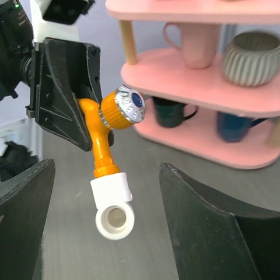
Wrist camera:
The ribbed grey bowl near (252, 55): how far in front of the fingers, along the direction the hand points?
A) 28.0 centimetres
B) 48.0 centimetres
A

Euclidean distance, fingertips → the pink mug near (196, 41)?
A) 10.3 centimetres
B) 42.2 centimetres
C) 20.9 centimetres
D) 85.4 centimetres
B

left or right of the jaws: the ribbed grey bowl near (252, 55)
A) left
B) right
B

